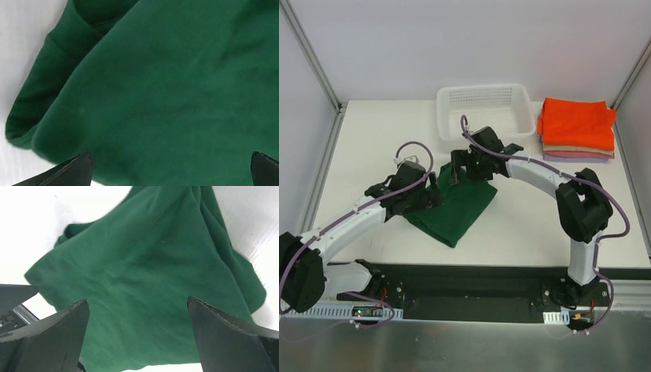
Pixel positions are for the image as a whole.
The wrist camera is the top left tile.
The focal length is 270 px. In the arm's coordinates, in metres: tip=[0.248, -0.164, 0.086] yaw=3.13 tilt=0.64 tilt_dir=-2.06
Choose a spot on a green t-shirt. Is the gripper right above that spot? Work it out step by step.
Green t-shirt: pixel (192, 83)
Going straight down, the gripper lands at: (150, 131)
Gap right in the picture ≈ 0.034 m
Gap up in the picture ≈ 0.032 m
Picture right, in the arm's axes = (cos(yaw), sin(yaw)) = (cos(3.13), sin(3.13)) = (-1.000, 0.012)
Picture up, in the arm's axes = (-sin(yaw), cos(yaw)) = (-0.012, -1.000)
Move = gap right * picture right + gap up * picture up = 0.034 * (-1.000, 0.012) + 0.032 * (-0.012, -1.000) = (-0.034, -0.032) m
Goal = tip + move = (0.248, -0.164) + (-0.034, -0.032) = (0.214, -0.196) m
Distance to move = sqrt((-0.034)^2 + (-0.032)^2) = 0.047 m
Lined up (within 0.02 m)? 0.047 >= 0.02, so no
